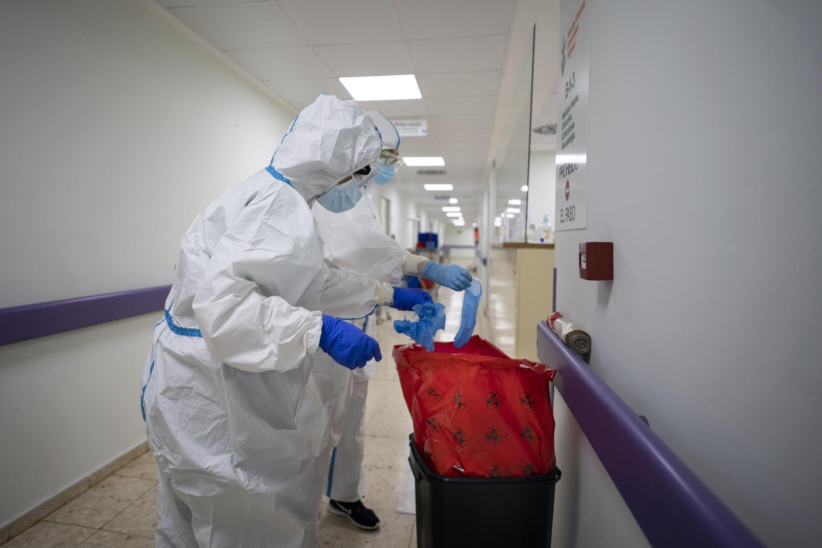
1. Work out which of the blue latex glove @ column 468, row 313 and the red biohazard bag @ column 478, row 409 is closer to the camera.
red biohazard bag
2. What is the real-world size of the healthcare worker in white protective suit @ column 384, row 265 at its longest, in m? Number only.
1.67
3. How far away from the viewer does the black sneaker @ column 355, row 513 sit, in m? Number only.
2.15
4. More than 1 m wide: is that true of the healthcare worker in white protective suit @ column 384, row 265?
no
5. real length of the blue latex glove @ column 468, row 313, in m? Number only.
0.24
